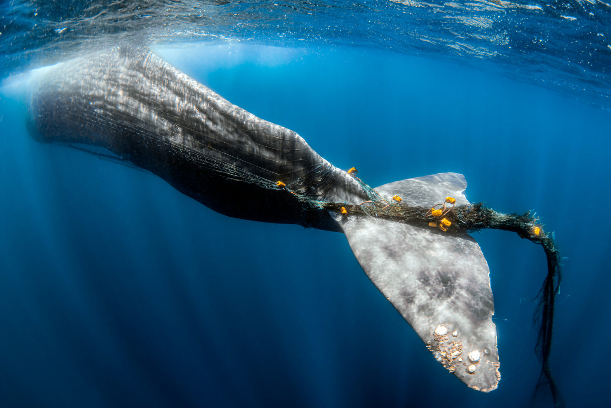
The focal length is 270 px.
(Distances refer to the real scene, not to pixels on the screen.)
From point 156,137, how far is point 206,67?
43.8 meters

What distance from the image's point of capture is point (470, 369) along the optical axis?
209 centimetres

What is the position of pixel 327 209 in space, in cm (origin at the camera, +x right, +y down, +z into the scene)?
(31, 7, 374)

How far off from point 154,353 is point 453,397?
14263mm

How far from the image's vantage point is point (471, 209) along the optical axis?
3.37 m

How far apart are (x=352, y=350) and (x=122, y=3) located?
16.2 metres

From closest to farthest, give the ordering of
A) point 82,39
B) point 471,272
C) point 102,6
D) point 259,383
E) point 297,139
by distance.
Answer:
point 471,272 → point 297,139 → point 102,6 → point 82,39 → point 259,383

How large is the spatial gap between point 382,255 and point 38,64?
57.5ft

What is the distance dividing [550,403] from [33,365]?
85.8ft

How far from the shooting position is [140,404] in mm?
12500

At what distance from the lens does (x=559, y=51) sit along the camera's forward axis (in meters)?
12.6

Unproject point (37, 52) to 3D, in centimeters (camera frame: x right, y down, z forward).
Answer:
(-1083, -609, 1083)

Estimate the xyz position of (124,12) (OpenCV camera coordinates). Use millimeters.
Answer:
(-5675, -6012, 8422)

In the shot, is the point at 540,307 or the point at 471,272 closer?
the point at 471,272

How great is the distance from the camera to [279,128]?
3.53 metres

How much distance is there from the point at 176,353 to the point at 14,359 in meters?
13.9

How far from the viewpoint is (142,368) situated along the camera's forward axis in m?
12.7

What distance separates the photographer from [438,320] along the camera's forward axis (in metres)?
2.33

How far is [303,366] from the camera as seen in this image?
12797mm

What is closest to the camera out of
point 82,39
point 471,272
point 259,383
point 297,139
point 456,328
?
point 456,328

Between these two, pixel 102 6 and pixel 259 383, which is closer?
pixel 102 6

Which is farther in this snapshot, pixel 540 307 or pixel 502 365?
pixel 502 365

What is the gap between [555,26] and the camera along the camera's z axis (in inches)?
396
